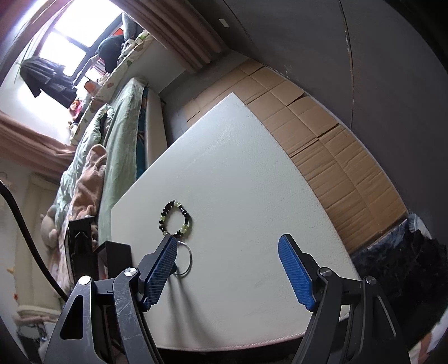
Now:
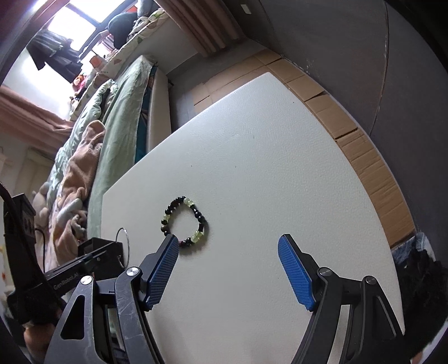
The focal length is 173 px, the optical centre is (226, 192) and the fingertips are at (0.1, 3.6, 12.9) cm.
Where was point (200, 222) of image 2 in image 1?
[185, 217]
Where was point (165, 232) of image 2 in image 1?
[162, 229]
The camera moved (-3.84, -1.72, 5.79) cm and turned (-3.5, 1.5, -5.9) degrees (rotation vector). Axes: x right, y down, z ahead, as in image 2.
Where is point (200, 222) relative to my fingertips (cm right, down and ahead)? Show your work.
In image 1: (185, 217)
Lens distortion: small
With the camera's turn undone = (185, 217) rotated by (3.5, -1.5, 5.9) degrees = (179, 202)
Shift in x = 179 - 200 = -21 px
Pixels from centre = 179 - 226 = -47 px
Depth = (focal length * move right - pixels from centre * move ahead) / shift = (173 * (-3.84) - (-47) * 5.79) / (-21) = (-664.32 - (-272.13)) / (-21) = -392.19 / (-21) = 18.7 cm
Right of the camera = (x - centre x) * depth / focal length = (200 - 226) * 18.7 / 173 = -2.8 cm
Down from the camera = (y - centre y) * depth / focal length = (222 - 192) * 18.7 / 173 = 3.2 cm
Offset = (right, down, depth) - fingertips = (-2.8, 3.2, 18.7) - (0.1, 3.6, 12.9) = (-2.9, -0.4, 5.8) cm
Between the fingers? no
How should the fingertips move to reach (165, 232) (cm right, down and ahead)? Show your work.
In image 1: (162, 229)
Lens distortion: small
With the camera's turn undone = (162, 229) rotated by (3.5, -1.5, 5.9) degrees = (155, 211)
Shift in y = 211 - 232 = -21 px
Pixels from centre = 211 - 192 = 19 px
Depth = (focal length * move down - pixels from centre * move ahead) / shift = (173 * (-1.72) - 19 * 5.79) / (-21) = (-297.56 - 110.01) / (-21) = -407.57 / (-21) = 19.4 cm
Right of the camera: about -7.3 cm
Down from the camera: about 4.8 cm
Offset = (right, down, depth) - fingertips = (-7.3, 4.8, 19.4) - (0.1, 3.6, 12.9) = (-7.4, 1.2, 6.5) cm
Between the fingers? no
